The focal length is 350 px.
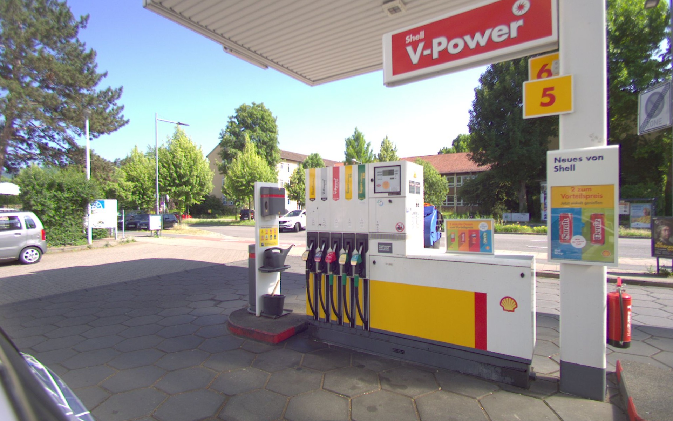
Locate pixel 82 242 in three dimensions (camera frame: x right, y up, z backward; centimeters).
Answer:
(-1061, -140, -1493)

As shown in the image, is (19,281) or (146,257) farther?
(146,257)

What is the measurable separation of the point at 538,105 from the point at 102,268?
35.8 ft

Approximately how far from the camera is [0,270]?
9997mm

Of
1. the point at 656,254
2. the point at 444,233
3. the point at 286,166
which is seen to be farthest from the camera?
the point at 286,166

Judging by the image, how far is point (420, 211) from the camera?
3.62 m

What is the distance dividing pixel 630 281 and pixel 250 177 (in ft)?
105

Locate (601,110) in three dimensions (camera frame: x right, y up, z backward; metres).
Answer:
(2.03, 0.72, -2.62)

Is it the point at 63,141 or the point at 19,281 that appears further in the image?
the point at 63,141

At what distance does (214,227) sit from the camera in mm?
36831

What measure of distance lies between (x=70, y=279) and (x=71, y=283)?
698 millimetres

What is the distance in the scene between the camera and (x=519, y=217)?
117 ft

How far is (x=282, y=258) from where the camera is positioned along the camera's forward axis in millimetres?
11250

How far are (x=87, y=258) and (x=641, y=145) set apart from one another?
4849cm

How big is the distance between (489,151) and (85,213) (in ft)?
109

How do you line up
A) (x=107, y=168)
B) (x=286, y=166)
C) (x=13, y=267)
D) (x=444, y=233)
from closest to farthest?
(x=444, y=233)
(x=13, y=267)
(x=107, y=168)
(x=286, y=166)

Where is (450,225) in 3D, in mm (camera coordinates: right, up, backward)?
(1150, -151, -3379)

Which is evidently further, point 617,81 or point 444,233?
point 444,233

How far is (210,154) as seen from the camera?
7369 cm

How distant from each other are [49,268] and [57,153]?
15.4 metres

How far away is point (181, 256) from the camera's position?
467 inches

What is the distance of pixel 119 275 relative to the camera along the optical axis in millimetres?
8594

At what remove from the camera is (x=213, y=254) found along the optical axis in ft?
40.7
